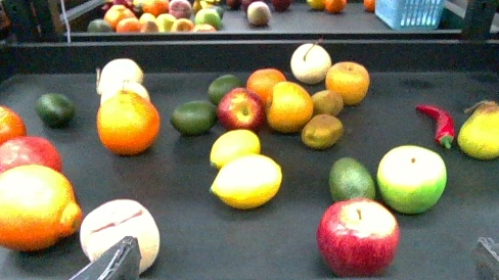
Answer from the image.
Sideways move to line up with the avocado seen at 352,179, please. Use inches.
Looks like 3.8 in right.

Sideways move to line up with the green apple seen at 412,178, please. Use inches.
Looks like 6.6 in right.

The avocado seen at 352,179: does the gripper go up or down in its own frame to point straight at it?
In the end effector's frame, pointing straight at the avocado seen at 352,179 requires the gripper to move down.

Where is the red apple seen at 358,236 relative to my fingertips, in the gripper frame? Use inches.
The gripper should go 3.0 in right, 7.5 in down and 9.0 in forward.

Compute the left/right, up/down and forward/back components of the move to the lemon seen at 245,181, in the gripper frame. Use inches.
The fingertips will meet the lemon seen at 245,181 after a gripper-frame move of 1.5 in left, 8.3 in down and 14.1 in forward.

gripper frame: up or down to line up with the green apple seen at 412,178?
The gripper should go down.

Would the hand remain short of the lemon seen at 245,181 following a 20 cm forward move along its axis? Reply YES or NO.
YES

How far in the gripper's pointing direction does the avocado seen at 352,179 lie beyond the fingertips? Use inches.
14.3 in.

